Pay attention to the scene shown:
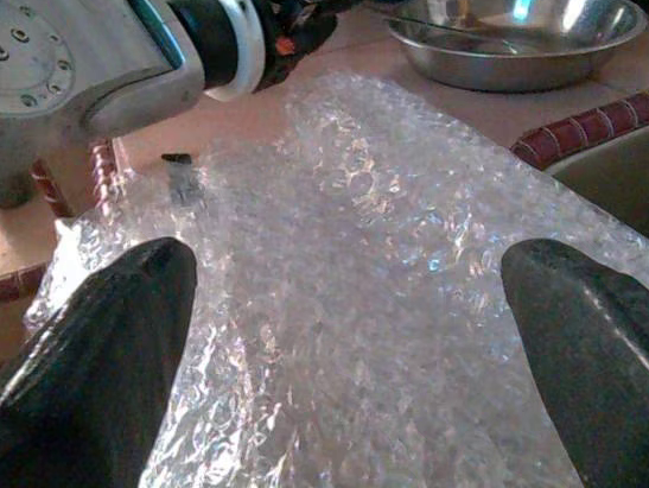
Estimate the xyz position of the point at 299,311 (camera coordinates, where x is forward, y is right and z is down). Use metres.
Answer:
(0.143, -0.008, 0.020)

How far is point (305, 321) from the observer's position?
14.0cm

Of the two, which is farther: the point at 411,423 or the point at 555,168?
the point at 555,168

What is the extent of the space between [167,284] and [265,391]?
2.03 inches

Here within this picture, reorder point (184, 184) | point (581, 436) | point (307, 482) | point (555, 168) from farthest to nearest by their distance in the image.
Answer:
point (555, 168)
point (184, 184)
point (307, 482)
point (581, 436)

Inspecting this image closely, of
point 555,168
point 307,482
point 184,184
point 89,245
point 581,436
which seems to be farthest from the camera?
point 555,168

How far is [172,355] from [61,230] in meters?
0.134

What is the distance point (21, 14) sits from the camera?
0.155m

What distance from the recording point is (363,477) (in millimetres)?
103

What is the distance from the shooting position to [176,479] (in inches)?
4.39

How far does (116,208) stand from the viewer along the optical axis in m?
0.206

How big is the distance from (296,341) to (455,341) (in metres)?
0.044

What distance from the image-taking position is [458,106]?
0.971ft

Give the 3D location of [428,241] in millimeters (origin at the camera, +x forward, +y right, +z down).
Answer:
(150, 33, -1)

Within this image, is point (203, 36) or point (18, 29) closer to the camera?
point (18, 29)

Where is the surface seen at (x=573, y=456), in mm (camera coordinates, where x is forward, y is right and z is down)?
(76, 40, 34)

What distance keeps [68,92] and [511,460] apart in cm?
17.0

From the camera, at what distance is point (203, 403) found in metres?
0.125

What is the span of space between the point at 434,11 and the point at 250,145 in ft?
0.750

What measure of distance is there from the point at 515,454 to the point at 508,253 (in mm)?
43

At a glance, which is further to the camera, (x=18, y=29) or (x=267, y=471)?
(x=18, y=29)

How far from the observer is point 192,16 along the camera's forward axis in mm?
196

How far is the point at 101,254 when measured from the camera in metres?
0.183
